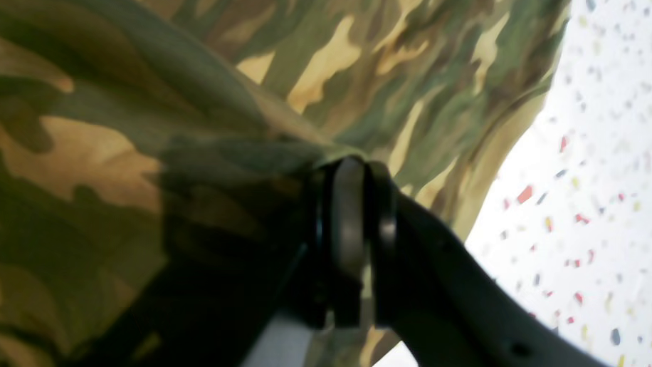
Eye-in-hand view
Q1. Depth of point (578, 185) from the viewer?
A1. 0.276 m from the camera.

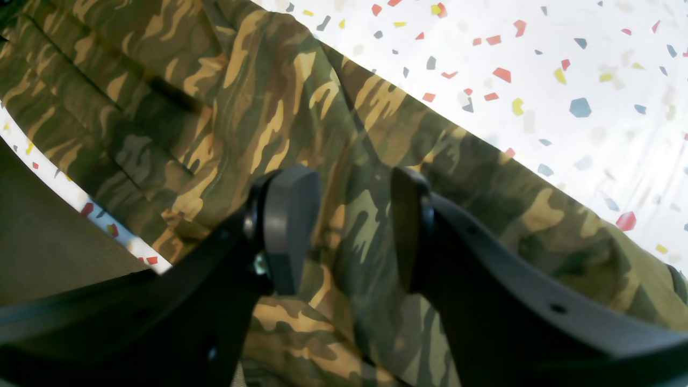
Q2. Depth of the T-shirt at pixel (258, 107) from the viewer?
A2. 0.233 m from the camera.

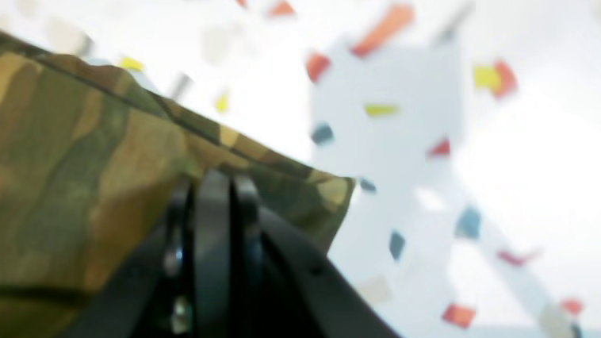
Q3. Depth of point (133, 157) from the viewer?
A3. 0.113 m from the camera.

